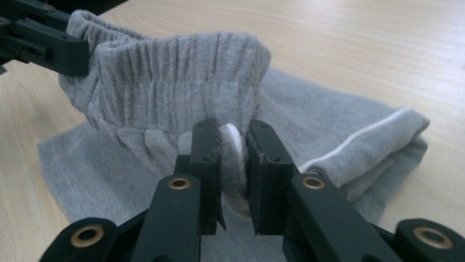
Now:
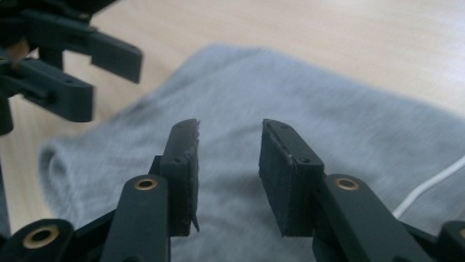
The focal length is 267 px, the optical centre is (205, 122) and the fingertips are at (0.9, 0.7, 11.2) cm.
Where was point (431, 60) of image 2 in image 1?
[383, 73]
